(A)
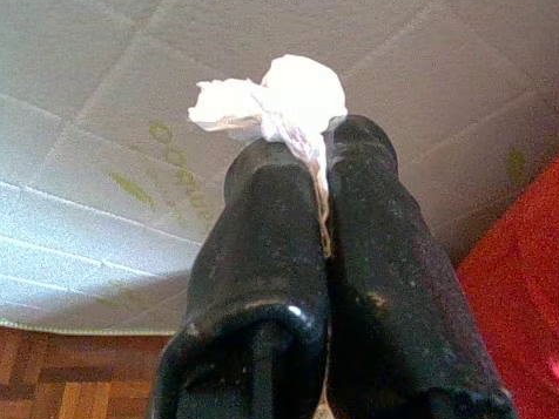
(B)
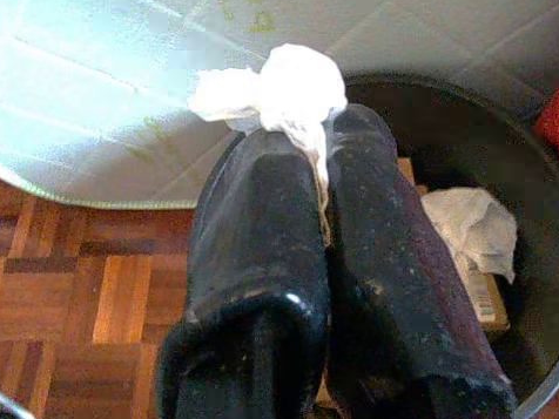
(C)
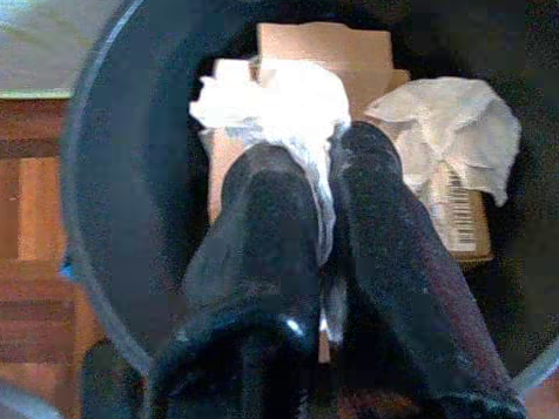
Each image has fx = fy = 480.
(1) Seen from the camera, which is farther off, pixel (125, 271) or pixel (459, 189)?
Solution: Pixel (459, 189)
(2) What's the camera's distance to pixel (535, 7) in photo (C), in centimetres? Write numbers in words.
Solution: Twenty-six centimetres
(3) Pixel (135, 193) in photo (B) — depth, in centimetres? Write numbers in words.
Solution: Sixty-seven centimetres
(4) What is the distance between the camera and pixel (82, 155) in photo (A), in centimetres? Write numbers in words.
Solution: Thirty-five centimetres
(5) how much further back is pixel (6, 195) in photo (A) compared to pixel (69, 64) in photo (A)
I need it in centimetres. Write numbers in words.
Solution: Thirteen centimetres
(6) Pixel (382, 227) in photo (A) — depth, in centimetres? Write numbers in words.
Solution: Six centimetres
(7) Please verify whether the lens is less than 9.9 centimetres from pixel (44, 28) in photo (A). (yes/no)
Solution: No
